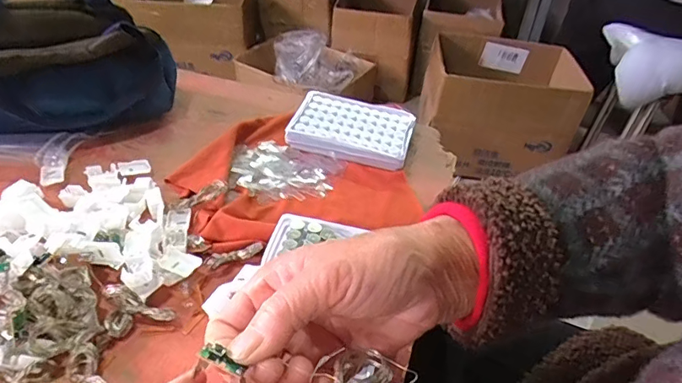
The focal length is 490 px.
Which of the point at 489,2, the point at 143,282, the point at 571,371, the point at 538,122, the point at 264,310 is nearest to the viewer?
the point at 264,310

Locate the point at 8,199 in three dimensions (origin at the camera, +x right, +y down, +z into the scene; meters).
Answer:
(-0.272, 0.007, 0.399)

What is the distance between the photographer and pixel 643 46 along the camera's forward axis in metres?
1.02

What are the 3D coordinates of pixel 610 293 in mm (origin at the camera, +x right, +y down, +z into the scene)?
(162, 61, 293)

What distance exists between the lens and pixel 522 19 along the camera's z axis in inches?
71.72

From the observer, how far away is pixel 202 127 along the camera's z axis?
22.21 inches

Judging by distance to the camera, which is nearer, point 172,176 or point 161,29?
point 172,176

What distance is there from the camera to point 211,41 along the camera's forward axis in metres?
1.67

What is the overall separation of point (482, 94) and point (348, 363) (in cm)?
108.1

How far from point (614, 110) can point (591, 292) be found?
4.131 ft

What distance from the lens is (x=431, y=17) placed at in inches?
61.35

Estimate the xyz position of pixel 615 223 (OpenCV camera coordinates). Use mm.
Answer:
(159, 18, 282)

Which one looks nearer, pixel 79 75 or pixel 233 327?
pixel 233 327

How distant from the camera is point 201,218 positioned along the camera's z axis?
1.390 feet

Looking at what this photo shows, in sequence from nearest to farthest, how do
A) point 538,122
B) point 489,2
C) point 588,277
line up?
point 588,277 → point 538,122 → point 489,2

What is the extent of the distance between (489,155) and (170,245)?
1098 millimetres

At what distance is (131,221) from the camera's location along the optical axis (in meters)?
0.41

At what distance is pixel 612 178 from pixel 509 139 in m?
1.04

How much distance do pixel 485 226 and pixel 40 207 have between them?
0.35m

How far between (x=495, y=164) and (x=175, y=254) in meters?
1.13

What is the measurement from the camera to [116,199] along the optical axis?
1.395ft

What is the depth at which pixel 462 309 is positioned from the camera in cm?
27.4

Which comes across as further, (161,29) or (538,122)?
(161,29)
